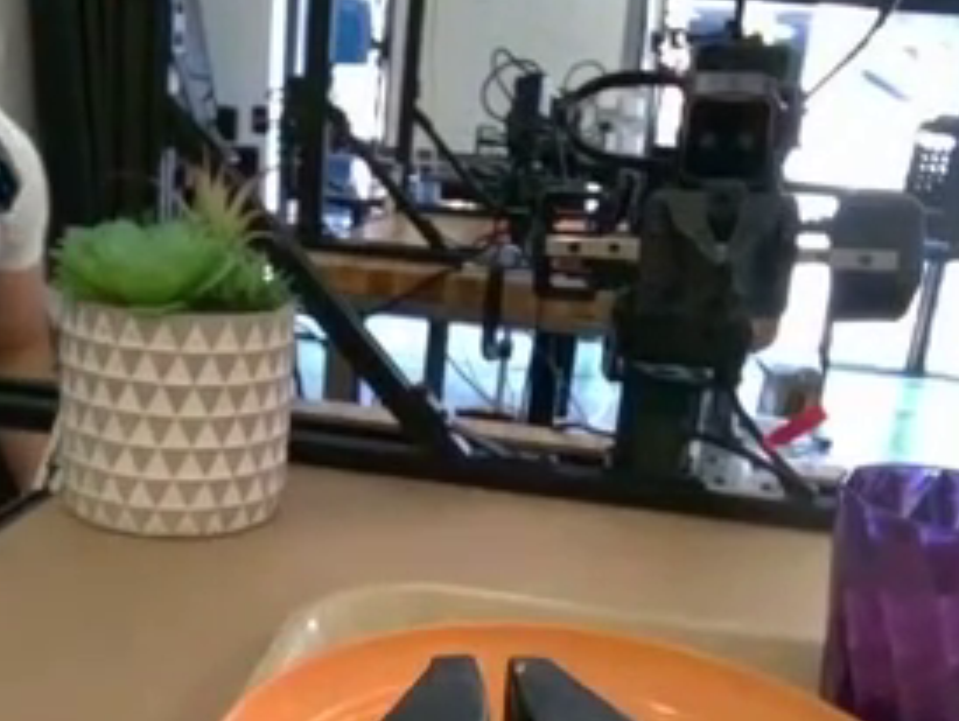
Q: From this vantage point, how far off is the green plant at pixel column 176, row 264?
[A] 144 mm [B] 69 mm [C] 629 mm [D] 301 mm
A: [C]
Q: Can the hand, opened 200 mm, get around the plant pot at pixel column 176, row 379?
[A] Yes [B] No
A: [A]
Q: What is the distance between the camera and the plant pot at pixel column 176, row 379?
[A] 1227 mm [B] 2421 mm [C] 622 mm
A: [C]
